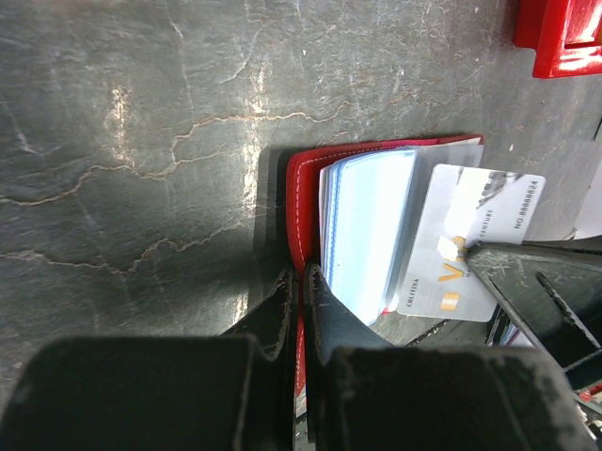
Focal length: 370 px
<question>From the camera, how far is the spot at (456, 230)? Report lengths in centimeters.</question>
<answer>approx. 18.2 centimeters</answer>
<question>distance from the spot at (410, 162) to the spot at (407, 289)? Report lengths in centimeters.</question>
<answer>approx. 7.0 centimeters</answer>
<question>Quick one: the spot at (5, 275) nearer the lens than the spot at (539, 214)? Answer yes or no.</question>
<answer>yes</answer>
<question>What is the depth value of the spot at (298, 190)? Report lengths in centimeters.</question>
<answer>approx. 13.0 centimeters</answer>
